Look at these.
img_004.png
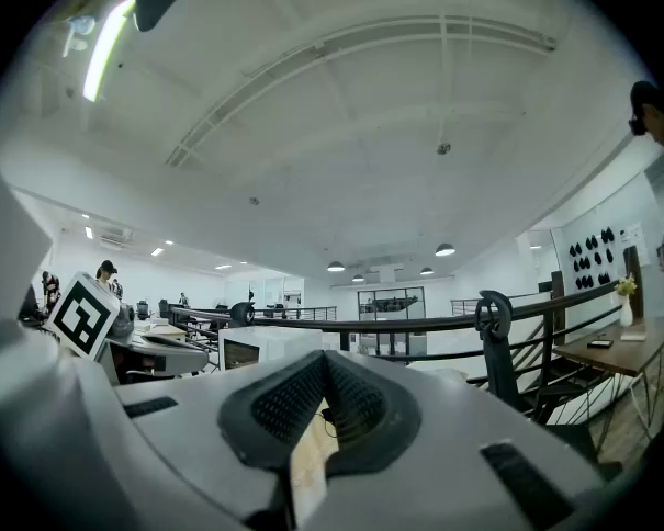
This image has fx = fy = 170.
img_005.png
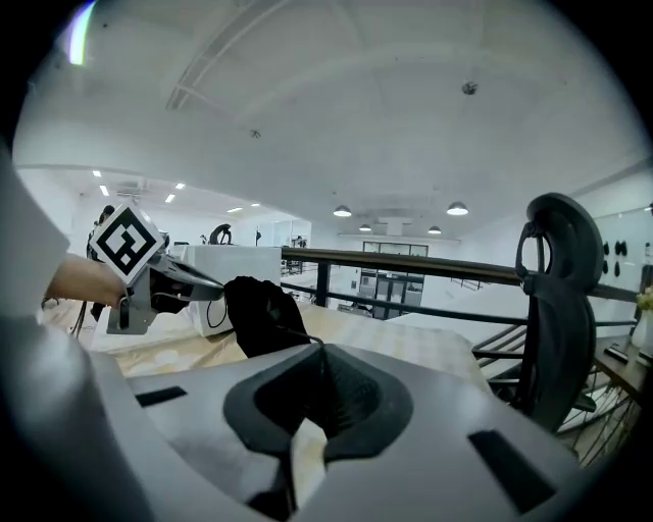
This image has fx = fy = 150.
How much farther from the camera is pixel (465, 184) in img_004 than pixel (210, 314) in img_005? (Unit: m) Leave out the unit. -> 2.39
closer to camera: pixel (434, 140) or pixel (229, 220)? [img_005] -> pixel (434, 140)
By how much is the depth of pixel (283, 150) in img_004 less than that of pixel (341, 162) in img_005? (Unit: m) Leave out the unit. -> 0.95
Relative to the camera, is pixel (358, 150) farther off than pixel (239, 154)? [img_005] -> Yes
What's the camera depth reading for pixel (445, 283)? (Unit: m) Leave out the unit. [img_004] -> 6.26
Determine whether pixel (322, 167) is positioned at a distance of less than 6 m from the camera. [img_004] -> Yes
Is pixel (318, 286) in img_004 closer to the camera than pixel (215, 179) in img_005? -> No
